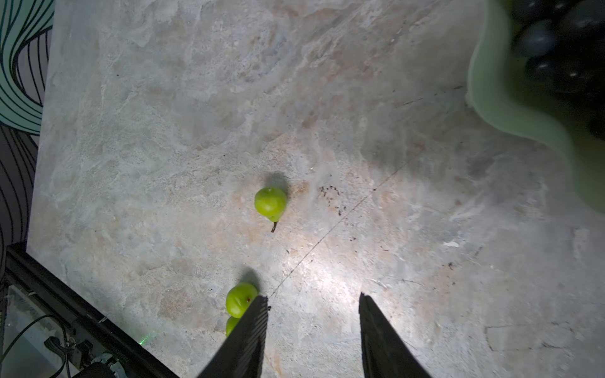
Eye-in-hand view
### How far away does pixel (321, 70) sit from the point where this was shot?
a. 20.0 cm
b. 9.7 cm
a

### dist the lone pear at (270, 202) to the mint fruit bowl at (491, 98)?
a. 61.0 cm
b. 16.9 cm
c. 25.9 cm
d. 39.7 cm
b

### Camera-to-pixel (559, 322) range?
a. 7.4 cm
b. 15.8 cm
b

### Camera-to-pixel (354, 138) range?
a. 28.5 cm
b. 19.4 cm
b

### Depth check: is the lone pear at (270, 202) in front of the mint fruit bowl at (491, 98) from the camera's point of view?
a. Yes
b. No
b

